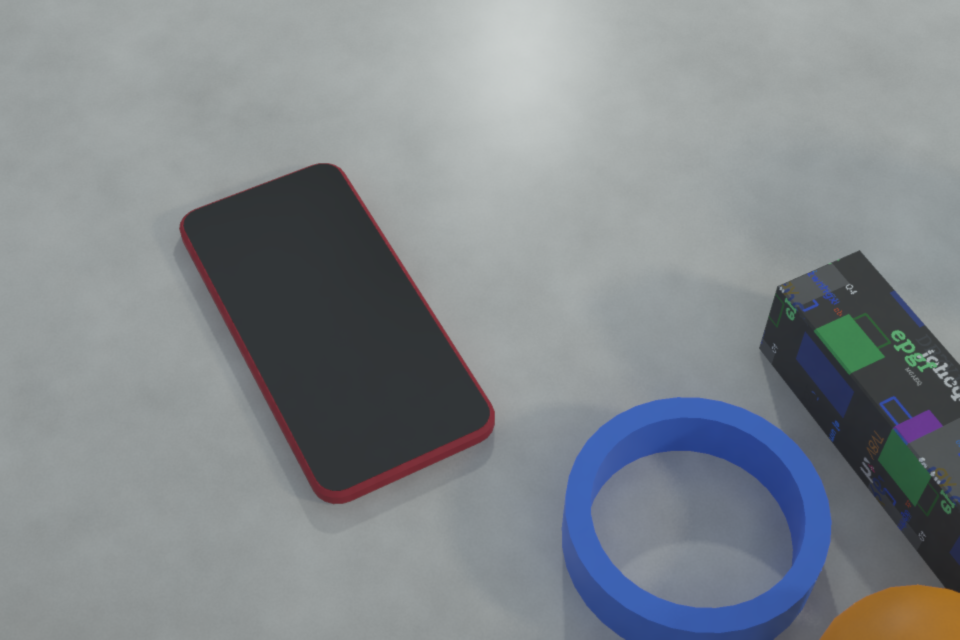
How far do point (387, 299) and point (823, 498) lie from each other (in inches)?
7.46

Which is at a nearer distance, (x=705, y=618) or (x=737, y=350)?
(x=705, y=618)

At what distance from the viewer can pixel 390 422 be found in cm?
53.1

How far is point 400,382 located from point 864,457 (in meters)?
0.18

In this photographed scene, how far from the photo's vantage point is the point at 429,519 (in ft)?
1.69

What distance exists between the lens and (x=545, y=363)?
1.829ft

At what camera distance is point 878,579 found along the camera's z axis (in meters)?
0.50

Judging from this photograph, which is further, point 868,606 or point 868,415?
point 868,415

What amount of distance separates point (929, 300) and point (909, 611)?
0.19m

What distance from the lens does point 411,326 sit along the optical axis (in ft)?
1.83

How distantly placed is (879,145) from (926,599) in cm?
26.2

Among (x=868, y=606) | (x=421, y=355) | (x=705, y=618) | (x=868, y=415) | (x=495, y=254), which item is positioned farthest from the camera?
(x=495, y=254)

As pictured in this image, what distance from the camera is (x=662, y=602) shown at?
471 mm

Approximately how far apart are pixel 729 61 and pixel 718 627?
0.30m

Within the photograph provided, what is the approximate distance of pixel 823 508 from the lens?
0.49 metres

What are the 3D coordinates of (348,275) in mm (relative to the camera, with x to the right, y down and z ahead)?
(-54, -18, 573)

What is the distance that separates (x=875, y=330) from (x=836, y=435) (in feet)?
0.14

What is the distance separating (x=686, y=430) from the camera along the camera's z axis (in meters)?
0.52

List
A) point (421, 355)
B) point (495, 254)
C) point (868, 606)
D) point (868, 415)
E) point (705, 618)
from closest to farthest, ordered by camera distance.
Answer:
point (868, 606) → point (705, 618) → point (868, 415) → point (421, 355) → point (495, 254)

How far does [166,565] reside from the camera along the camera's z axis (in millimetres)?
504

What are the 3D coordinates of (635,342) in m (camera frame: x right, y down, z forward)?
(0.063, 0.009, 0.564)

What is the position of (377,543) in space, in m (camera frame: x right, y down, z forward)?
(-0.038, 0.082, 0.510)

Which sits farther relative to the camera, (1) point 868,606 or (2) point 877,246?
(2) point 877,246
